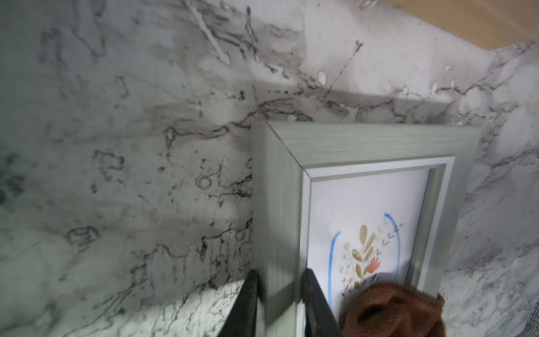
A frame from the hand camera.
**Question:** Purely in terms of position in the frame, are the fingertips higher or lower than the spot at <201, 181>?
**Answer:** Lower

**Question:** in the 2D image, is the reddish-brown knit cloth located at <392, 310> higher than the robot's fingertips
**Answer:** Nope

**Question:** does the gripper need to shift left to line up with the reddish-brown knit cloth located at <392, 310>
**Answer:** Nope

